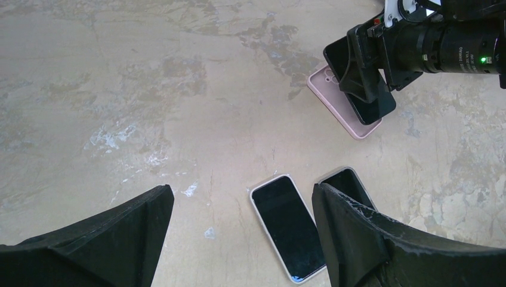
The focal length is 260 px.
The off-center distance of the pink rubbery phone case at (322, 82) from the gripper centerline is 0.134 m right.
